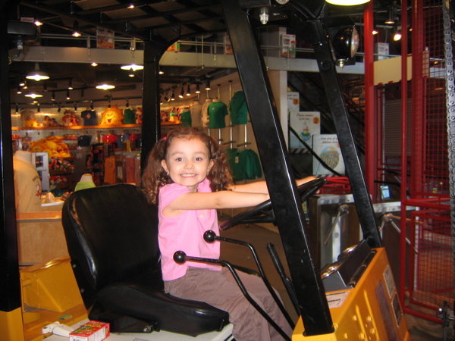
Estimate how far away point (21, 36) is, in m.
1.648
